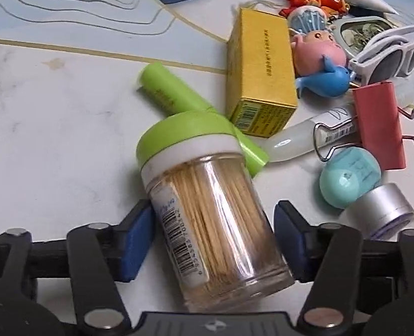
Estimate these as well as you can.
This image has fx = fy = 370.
1. Tell me the distance between the spot at pixel (283,183) and the toothpick jar near (213,225).
About 78 mm.
2. Tell me the distance from the camera to the toothpick jar near (213,225).
About 135 mm.
3. Is the spot at pixel (283,183) farther from the camera than the spot at pixel (403,116)?
No.
4. From this vantage point, how far off is the spot at pixel (303,54)?
About 220 mm.
